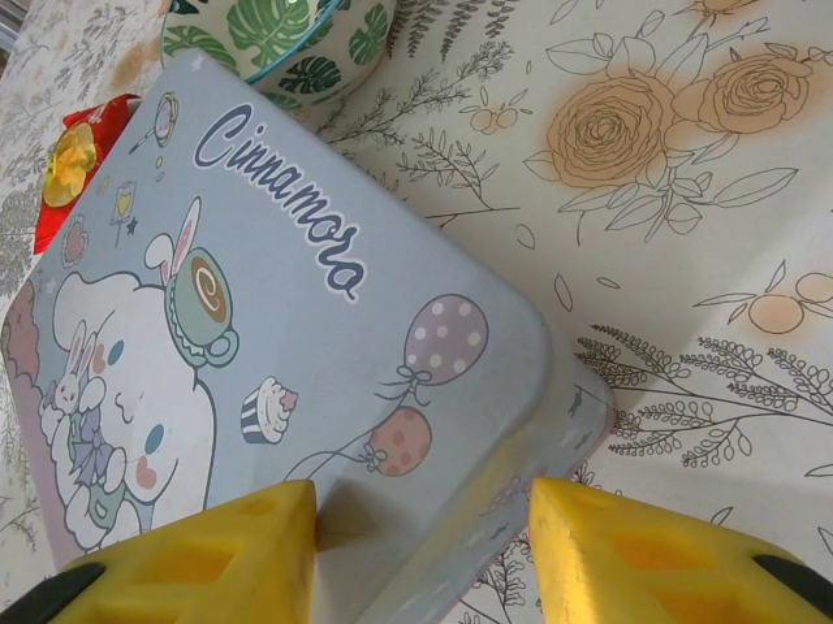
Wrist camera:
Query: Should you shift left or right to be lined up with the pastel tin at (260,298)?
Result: left
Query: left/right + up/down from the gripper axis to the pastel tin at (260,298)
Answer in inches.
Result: 1.5 to the left, 1.0 up
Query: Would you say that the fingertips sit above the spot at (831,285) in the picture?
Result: no
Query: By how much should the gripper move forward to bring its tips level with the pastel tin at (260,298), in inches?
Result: 1.5
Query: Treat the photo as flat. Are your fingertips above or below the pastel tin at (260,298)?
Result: below
